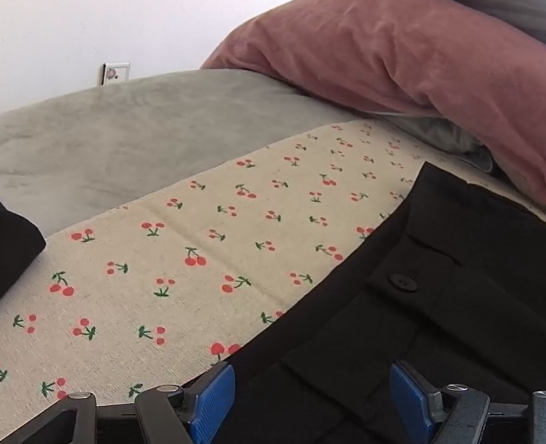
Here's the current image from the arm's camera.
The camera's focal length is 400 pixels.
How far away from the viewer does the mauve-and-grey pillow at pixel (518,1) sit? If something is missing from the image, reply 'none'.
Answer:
About 40.2 cm.
